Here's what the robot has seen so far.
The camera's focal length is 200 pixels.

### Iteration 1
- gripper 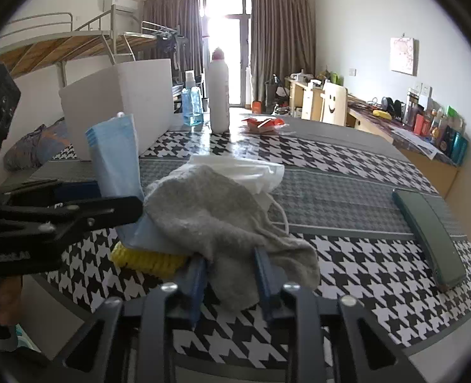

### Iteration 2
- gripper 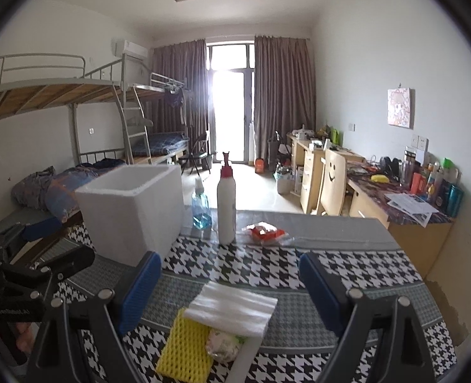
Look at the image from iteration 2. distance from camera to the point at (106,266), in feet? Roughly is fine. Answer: About 1 ft.
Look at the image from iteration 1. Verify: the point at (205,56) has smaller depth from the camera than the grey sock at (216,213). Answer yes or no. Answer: No.
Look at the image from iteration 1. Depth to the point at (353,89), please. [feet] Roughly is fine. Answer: About 5 ft.
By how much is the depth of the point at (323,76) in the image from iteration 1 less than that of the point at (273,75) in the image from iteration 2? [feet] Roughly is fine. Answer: 3 ft.
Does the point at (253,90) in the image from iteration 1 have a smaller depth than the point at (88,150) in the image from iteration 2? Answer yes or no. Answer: No.
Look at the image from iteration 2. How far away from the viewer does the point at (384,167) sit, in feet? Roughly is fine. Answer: About 3 ft.
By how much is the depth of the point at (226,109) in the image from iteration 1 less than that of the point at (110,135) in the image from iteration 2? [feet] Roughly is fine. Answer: 7 ft.
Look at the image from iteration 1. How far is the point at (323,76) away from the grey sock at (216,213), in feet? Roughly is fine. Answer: About 10 ft.
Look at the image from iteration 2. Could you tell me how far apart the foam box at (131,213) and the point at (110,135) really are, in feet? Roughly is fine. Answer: About 10 ft.
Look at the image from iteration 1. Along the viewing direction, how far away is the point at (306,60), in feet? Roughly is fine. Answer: About 9 ft.
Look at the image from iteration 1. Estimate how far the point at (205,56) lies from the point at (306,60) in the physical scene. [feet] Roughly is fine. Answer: About 6 ft.
